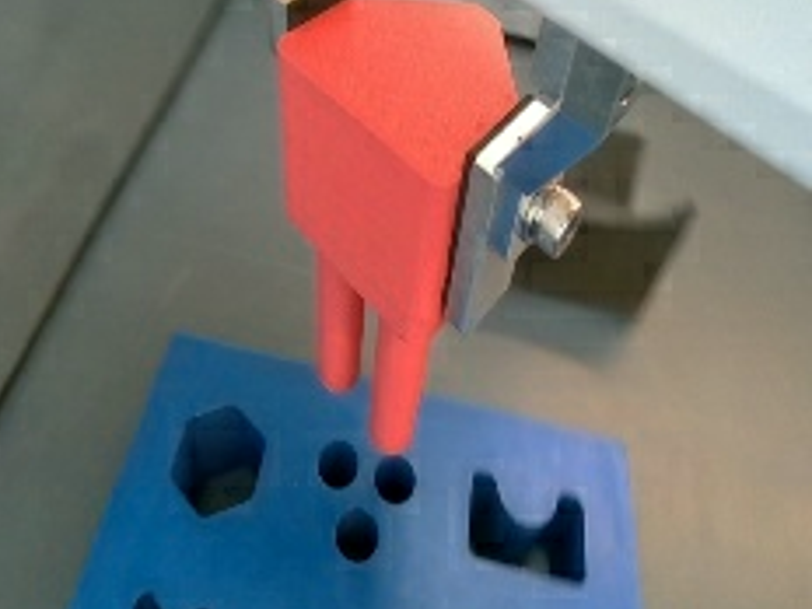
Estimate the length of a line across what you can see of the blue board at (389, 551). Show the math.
True size ≈ 23.3 cm
Endpoints: (92, 551), (635, 551)
Size in the image = 635 - 92 = 543 px
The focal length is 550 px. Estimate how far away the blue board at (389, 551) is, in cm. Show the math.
Depth = focal length · true size / size in the image = 550 · 23.3 / 543 = 23.6 cm
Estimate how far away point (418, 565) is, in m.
0.23
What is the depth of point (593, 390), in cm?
33.5
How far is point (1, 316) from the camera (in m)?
0.32
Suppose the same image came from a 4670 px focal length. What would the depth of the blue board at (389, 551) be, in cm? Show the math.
Depth = focal length · true size / size in the image = 4670 · 23.3 / 543 = 200.4 cm
